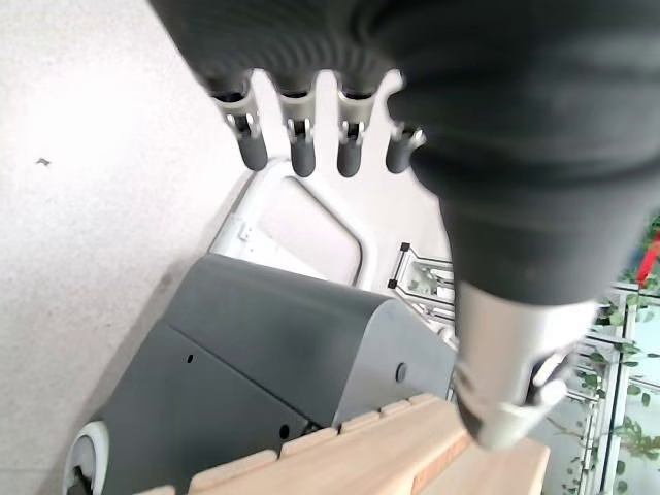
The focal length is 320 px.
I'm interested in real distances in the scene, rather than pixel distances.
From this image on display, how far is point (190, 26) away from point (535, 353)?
10.0 centimetres

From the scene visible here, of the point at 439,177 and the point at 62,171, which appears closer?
the point at 439,177

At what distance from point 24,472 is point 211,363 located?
310 millimetres

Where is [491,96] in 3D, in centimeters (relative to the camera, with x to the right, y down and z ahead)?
(2.3, -2.6, 4.9)

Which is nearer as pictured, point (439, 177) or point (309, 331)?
point (439, 177)

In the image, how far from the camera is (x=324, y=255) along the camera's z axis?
767mm

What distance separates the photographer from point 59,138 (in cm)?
40.0

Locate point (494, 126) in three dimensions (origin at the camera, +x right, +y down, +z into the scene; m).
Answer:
(0.024, -0.022, 0.051)

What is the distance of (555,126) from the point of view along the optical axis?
0.05 m

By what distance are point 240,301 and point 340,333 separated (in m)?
0.15

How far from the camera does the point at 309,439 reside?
8.05 inches

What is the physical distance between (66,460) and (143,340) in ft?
0.61

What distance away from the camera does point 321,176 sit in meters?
0.73

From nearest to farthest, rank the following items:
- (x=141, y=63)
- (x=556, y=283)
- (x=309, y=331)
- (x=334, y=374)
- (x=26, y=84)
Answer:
(x=556, y=283) < (x=334, y=374) < (x=309, y=331) < (x=26, y=84) < (x=141, y=63)

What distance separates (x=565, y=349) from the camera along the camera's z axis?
0.07m

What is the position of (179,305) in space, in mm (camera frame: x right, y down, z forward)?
(-219, 55, 449)

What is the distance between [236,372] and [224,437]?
58 mm

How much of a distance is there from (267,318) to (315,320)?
6.4 centimetres

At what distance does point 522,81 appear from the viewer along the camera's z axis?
46mm

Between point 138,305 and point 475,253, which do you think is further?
point 138,305

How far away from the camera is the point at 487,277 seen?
65mm

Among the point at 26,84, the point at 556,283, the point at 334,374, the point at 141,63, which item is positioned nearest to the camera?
the point at 556,283

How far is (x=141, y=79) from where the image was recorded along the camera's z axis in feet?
1.50
